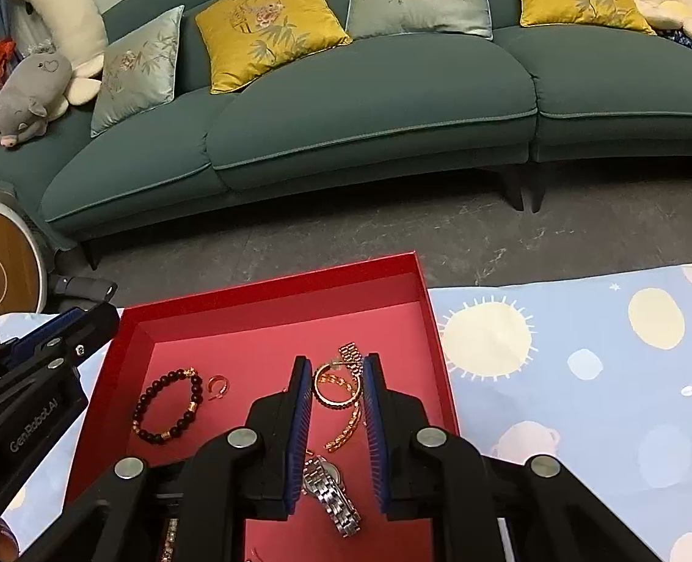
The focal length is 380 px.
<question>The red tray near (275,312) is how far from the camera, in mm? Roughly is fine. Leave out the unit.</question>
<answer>279</answer>
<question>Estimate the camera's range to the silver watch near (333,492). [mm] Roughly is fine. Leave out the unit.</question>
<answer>181</answer>
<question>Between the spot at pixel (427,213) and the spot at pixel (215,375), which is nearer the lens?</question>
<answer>spot at pixel (215,375)</answer>
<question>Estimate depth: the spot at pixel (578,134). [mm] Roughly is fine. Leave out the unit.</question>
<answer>617</answer>
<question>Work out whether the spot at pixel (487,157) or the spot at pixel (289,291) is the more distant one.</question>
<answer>spot at pixel (487,157)</answer>
